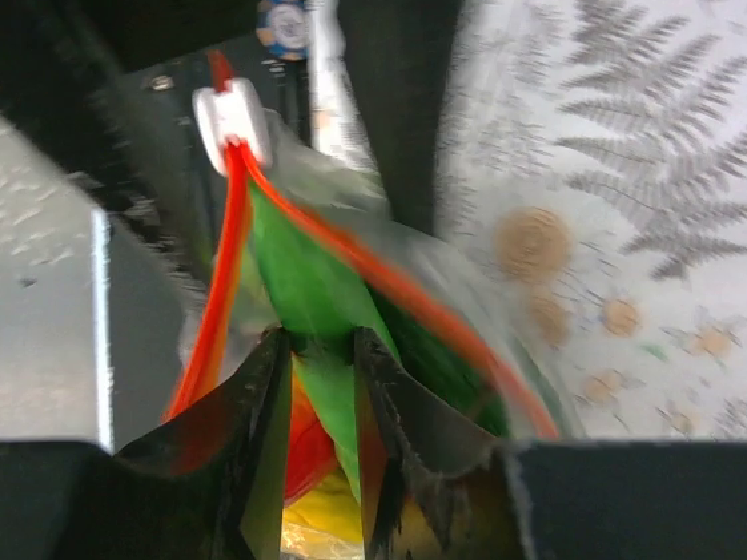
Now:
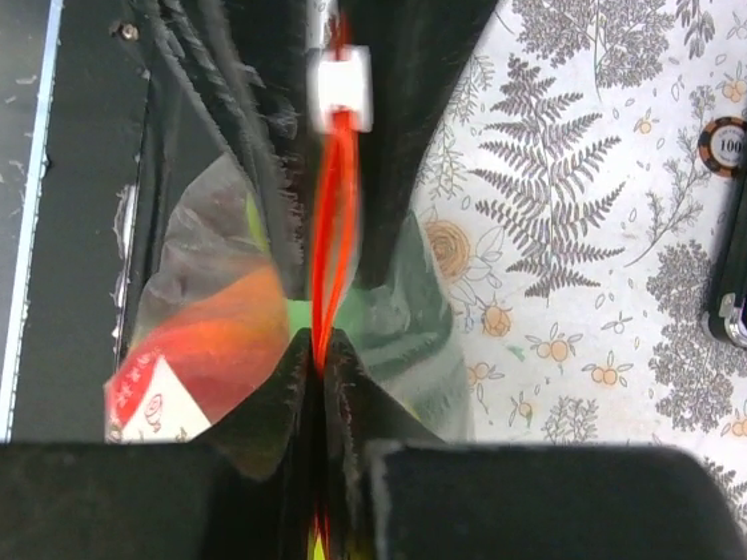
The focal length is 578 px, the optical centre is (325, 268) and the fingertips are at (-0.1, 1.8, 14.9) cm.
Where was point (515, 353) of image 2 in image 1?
[654, 353]
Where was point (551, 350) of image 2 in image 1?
[704, 343]
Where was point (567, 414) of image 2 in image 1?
[742, 422]
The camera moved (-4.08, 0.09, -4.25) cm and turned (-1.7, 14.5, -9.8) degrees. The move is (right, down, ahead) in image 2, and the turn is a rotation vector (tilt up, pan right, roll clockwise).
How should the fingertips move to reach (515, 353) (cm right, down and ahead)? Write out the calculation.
Same point in image 1: (654, 353)
Lens distortion: small
With the camera's turn undone = (654, 353) rotated by (1.7, -14.5, 9.8) degrees = (466, 366)
Parallax in x = 466 - 515 = -49 px
Pixels from centre = 466 - 325 = 141 px
Depth = (focal length × move right - pixels from centre × move ahead) / parallax = (578 × (-4.08) - 141 × (-4.25)) / (-49) = (-2358.24 - (-599.25)) / (-49) = -1758.99 / (-49) = 35.9 cm
Right of the camera = (x - centre x) × depth / focal length = (515 - 325) × 35.9 / 578 = 11.8 cm
Down from the camera = (y - centre y) × depth / focal length = (353 - 268) × 35.9 / 578 = 5.3 cm
Offset = (right, down, depth) - fingertips = (11.8, 5.3, 35.9) - (-0.1, 1.8, 14.9) = (11.9, 3.5, 21.0) cm
Between the fingers? no
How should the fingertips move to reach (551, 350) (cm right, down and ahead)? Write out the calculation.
Same point in image 1: (704, 343)
Lens distortion: small
With the camera's turn undone = (704, 343) rotated by (1.7, -14.5, 9.8) degrees = (507, 362)
Parallax in x = 507 - 551 = -44 px
Pixels from centre = 507 - 325 = 182 px
Depth = (focal length × move right - pixels from centre × move ahead) / parallax = (578 × (-4.08) - 182 × (-4.25)) / (-44) = (-2358.24 - (-773.5)) / (-44) = -1584.74 / (-44) = 36.0 cm
Right of the camera ≈ 14.3 cm
Down from the camera ≈ 5.2 cm
Offset = (right, down, depth) - fingertips = (14.3, 5.2, 36.0) - (-0.1, 1.8, 14.9) = (14.4, 3.4, 21.1) cm
Between the fingers? no
